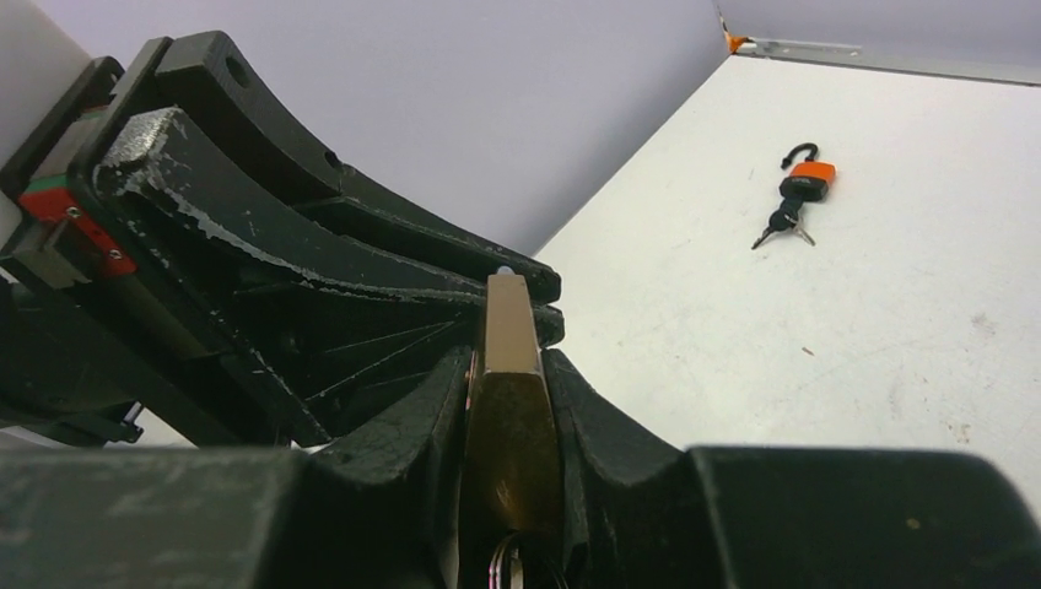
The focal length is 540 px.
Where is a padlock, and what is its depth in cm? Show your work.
Position in the image: (808, 183)
Edge pixels: (792, 171), (834, 174)
Apparent size = √((834 - 792)² + (174 - 171)²) = 42 px
Physical size ≈ 4.3 cm
Depth = focal length × physical size / apparent size = 540 × 4.3 / 42 = 55.3 cm
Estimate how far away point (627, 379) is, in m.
0.58
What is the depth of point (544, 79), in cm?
72.6
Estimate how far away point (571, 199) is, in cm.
83.6
